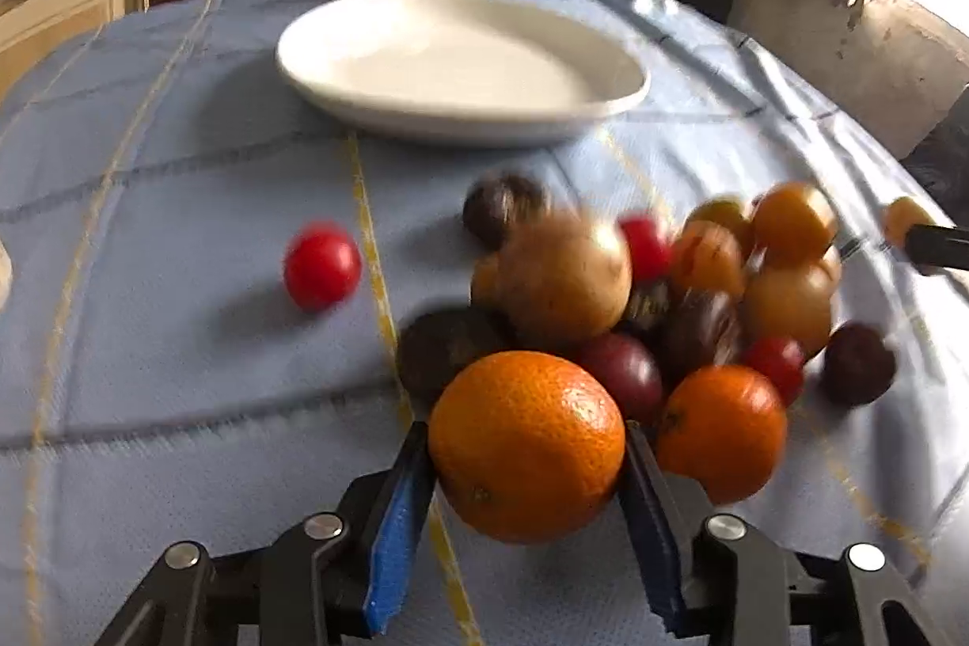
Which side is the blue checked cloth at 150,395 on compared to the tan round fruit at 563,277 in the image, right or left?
left

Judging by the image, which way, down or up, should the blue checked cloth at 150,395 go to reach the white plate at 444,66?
up

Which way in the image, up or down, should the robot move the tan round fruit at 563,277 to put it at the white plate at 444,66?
up

